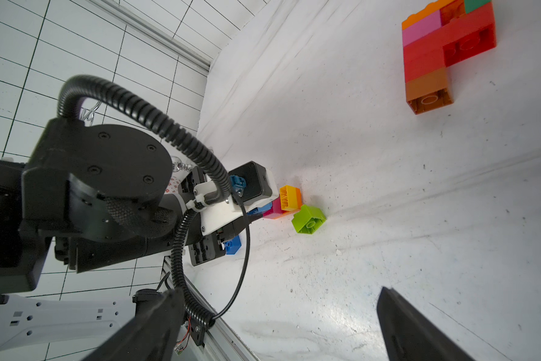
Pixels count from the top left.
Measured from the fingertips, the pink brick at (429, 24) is 0.257 m away.
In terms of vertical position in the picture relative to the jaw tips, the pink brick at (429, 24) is further up.
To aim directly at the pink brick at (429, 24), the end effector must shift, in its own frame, up.
